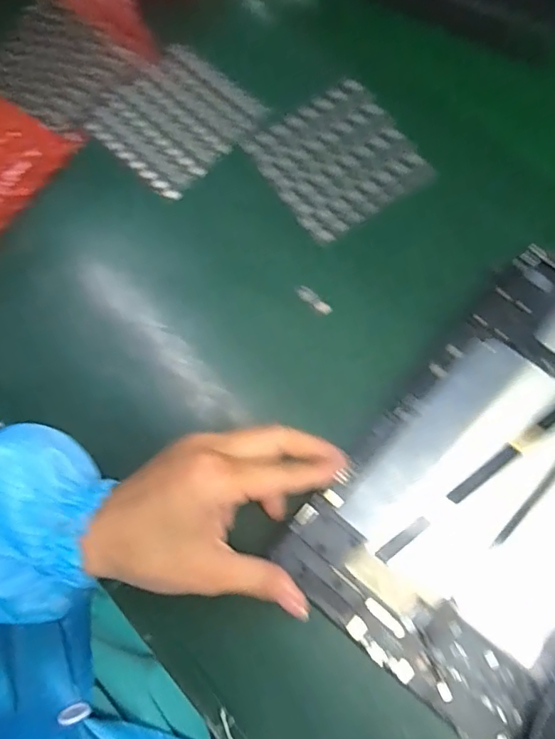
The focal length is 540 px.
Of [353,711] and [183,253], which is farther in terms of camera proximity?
[183,253]

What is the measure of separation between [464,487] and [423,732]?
13.8cm

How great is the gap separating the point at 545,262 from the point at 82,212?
1.019 feet

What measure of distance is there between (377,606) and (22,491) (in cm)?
19.0

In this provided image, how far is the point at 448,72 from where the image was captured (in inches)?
17.36

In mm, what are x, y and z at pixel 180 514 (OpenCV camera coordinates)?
(-47, 73, 251)

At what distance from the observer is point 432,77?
0.445 meters

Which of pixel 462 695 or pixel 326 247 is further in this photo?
pixel 326 247

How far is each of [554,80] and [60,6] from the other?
37.9cm

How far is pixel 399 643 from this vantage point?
0.255 metres

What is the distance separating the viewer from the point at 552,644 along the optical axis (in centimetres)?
25.1

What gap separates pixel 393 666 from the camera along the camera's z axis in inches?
9.93

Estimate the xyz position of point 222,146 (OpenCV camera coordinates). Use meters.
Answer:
(-0.039, -0.152, 0.414)

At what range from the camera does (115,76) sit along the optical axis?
1.455 feet

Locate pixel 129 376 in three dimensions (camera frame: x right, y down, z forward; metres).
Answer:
(-0.106, 0.011, 0.389)

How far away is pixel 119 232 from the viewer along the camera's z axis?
1.332ft

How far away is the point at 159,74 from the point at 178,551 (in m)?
0.360

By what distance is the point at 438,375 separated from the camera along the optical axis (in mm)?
309

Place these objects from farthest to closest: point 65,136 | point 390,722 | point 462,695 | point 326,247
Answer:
1. point 65,136
2. point 326,247
3. point 390,722
4. point 462,695

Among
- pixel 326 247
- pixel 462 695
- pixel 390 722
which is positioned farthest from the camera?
pixel 326 247

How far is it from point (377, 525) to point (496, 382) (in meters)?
0.104

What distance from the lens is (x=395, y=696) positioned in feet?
0.913

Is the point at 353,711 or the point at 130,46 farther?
the point at 130,46
